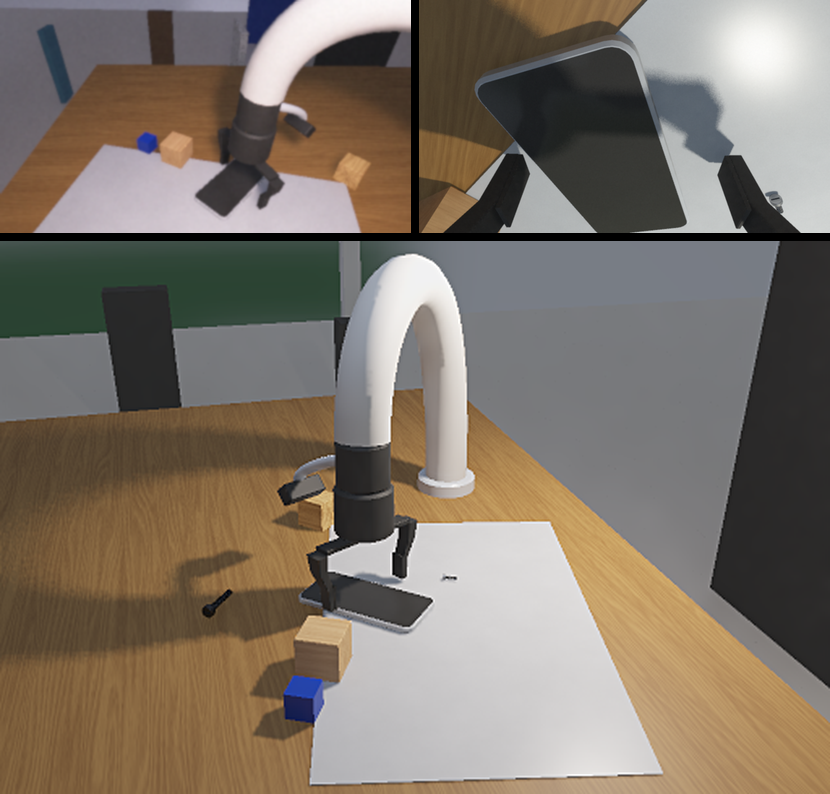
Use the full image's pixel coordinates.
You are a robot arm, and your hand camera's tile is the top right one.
Camera distance of the phone at [592, 132] in centimeters? A rough figure will do. Say it as you would aloud. Twelve centimetres.
What is the depth value of the bolt at [776, 201] in centimeters? A rough figure will do. Say it as you would aloud. Sixteen centimetres.
Compute the depth of the spot at pixel [550, 172] in camera coordinates. Measure in centimeters. A rough figure will do. Say it as you would aloud. Fifteen centimetres.
Say the depth of the spot at pixel [582, 31]. Measure in centimeters. A rough figure will do. Say it as you would aloud. Ten centimetres.
Depth to the spot at pixel [762, 147], please. Measure in centimeters. A rough figure will do. Say it as you would aloud. Fourteen centimetres.
Which is nearer in depth, the spot at pixel [659, 74] or the spot at pixel [571, 211]? The spot at pixel [659, 74].
